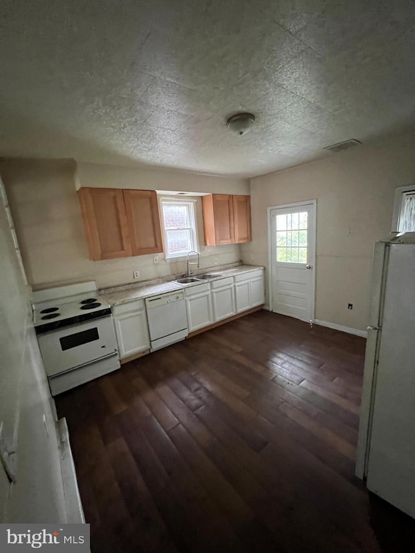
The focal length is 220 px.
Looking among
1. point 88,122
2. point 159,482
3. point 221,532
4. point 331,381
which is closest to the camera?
point 221,532

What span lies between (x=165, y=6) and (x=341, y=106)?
1.54 m

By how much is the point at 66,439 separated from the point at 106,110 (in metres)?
2.55

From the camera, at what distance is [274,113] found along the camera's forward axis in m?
1.82

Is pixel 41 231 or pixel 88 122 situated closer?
pixel 88 122

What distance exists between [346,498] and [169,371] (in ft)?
6.22

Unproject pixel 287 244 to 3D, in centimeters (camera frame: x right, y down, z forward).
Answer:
(142, -57, 392)

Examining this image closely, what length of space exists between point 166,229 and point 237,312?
193 centimetres

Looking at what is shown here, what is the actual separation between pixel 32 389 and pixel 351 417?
232cm

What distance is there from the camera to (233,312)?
399 centimetres

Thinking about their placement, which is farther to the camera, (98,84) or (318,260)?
(318,260)

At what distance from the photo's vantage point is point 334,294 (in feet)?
11.2

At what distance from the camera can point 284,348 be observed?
3.03 meters

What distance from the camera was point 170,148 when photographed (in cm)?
246

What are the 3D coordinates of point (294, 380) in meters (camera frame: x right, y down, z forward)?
(0.93, 1.12, 2.38)

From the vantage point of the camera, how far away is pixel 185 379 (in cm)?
254

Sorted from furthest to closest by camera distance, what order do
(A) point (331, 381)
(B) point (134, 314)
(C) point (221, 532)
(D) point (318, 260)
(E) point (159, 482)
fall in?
(D) point (318, 260)
(B) point (134, 314)
(A) point (331, 381)
(E) point (159, 482)
(C) point (221, 532)

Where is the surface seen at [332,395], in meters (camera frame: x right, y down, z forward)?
(1.20, 1.15, 2.13)

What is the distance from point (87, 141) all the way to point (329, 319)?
3928 mm

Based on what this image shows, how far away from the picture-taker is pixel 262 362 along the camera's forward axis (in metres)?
2.73

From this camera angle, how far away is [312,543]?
1165mm

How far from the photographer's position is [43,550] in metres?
0.56
